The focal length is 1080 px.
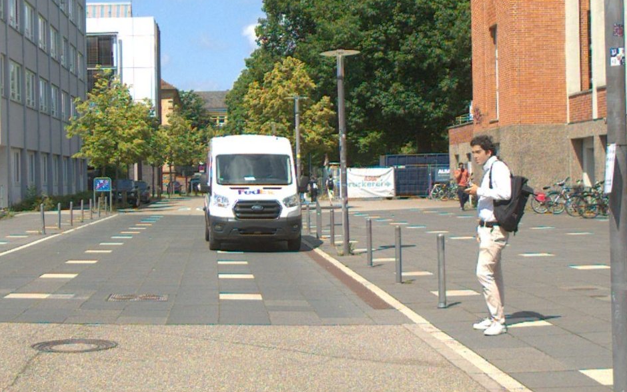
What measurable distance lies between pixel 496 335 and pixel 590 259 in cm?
845

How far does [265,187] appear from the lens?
22976 millimetres

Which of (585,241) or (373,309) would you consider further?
(585,241)

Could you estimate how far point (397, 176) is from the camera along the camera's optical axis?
223ft

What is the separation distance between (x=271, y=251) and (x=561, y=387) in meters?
14.9

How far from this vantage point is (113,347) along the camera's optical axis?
9516 millimetres

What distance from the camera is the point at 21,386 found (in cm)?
781

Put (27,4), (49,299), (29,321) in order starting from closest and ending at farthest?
(29,321)
(49,299)
(27,4)

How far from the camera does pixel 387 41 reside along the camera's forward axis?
234ft

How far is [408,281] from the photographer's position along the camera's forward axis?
1570 centimetres

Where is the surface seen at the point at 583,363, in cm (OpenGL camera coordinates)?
(214, -127, -888)

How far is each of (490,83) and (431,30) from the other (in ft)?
85.5

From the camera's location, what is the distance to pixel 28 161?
59.0 m

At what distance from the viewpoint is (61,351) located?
9.38m

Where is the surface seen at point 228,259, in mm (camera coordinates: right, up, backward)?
(-1594, -1139, -20210)

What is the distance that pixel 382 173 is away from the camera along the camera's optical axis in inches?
2648

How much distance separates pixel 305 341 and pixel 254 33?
230 feet

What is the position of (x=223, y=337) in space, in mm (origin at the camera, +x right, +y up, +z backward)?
(-867, -1293, -10287)

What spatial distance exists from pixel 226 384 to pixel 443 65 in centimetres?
6352

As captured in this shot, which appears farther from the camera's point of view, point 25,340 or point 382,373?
point 25,340

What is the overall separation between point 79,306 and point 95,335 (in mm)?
2405

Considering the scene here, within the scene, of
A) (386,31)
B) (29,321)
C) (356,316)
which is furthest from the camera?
(386,31)

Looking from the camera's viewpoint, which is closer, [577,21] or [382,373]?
[382,373]
